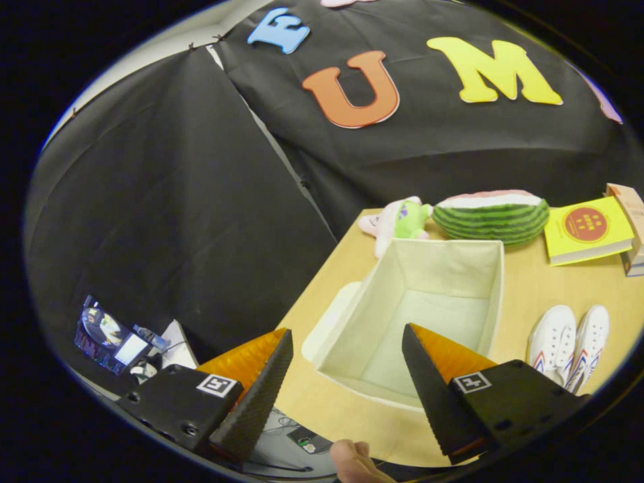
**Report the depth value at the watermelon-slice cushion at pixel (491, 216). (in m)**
The camera is 0.347 meters from the watermelon-slice cushion at pixel (491, 216).

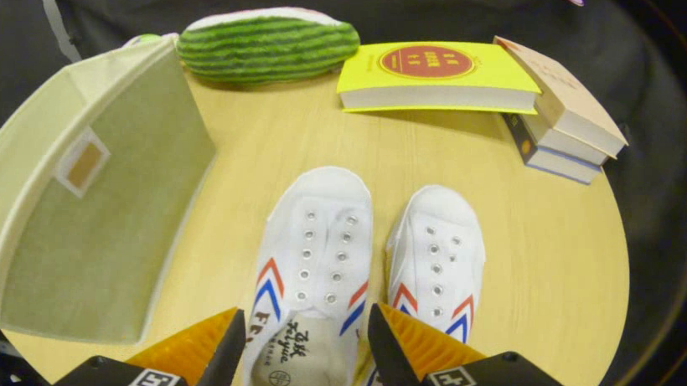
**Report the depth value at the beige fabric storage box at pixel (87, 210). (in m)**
The camera is 0.120 meters from the beige fabric storage box at pixel (87, 210).

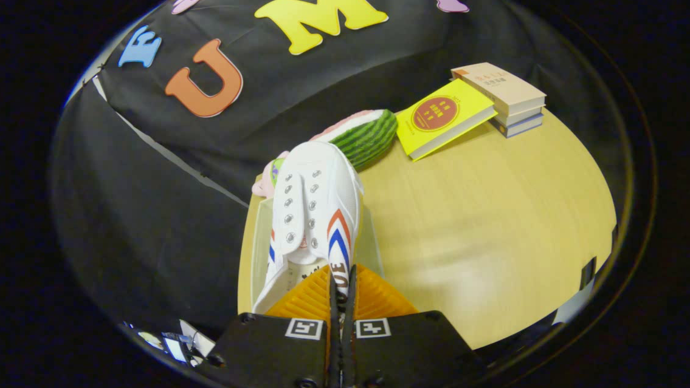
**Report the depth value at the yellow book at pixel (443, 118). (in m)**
The camera is 0.412 meters from the yellow book at pixel (443, 118).

